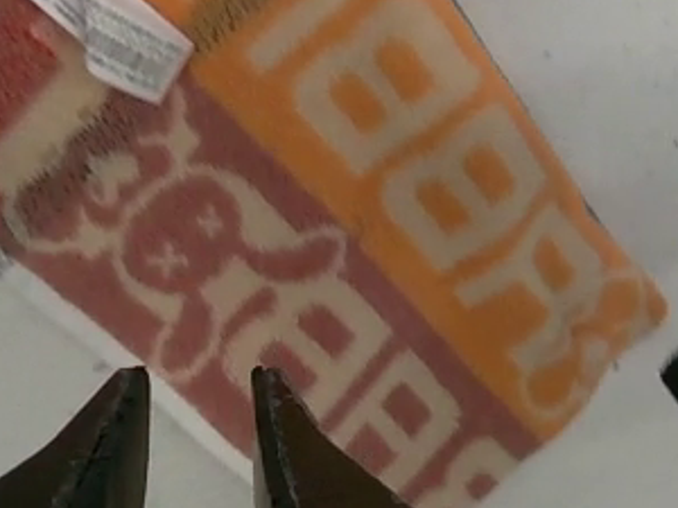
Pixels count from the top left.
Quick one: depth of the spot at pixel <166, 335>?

About 226 mm.

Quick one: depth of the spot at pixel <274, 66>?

About 207 mm.

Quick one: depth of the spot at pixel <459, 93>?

About 225 mm.

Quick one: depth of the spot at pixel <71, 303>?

About 215 mm.

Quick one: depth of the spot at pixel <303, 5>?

About 203 mm.

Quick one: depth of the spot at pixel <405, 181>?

About 233 mm.

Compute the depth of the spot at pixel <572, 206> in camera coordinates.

About 258 mm.

